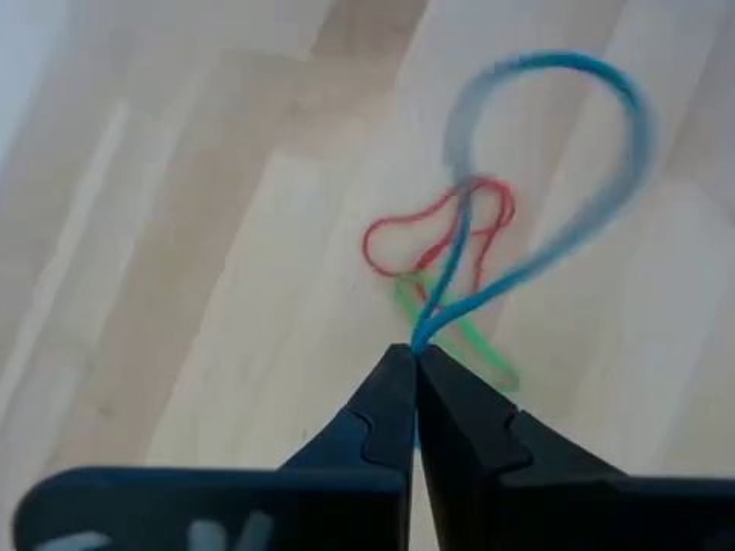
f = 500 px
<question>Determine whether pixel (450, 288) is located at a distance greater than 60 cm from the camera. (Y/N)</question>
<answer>N</answer>
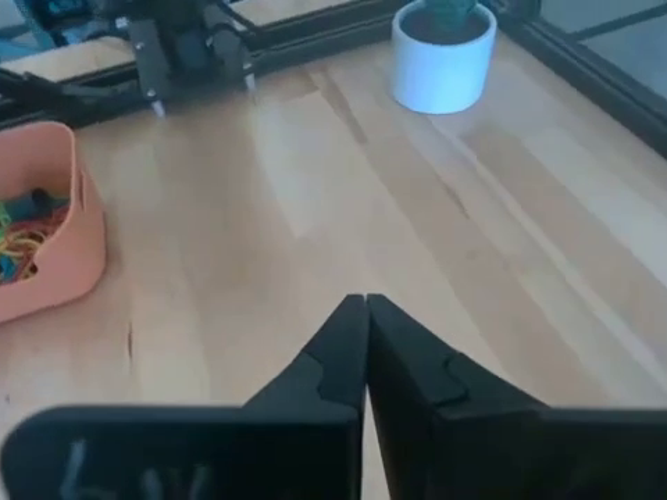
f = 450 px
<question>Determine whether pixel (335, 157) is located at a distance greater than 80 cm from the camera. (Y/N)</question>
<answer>N</answer>
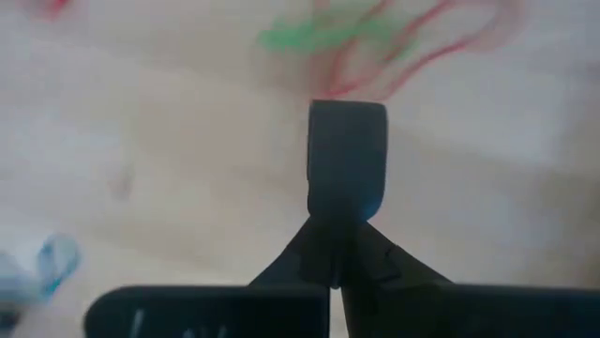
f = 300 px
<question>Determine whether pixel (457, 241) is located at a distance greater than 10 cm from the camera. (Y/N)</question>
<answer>Y</answer>
